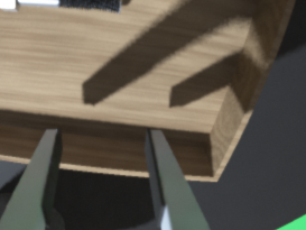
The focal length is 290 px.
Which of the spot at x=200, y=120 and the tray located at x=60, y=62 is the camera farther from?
The spot at x=200, y=120 is the farther one.

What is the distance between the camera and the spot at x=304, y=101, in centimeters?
14cm or so.

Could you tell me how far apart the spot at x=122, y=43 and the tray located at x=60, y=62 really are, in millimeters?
They're about 25mm apart.

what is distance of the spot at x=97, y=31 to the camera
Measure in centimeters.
Looks like 10cm.

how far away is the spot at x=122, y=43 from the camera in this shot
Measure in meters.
Somewhere near 0.11m.

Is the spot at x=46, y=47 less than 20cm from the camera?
yep

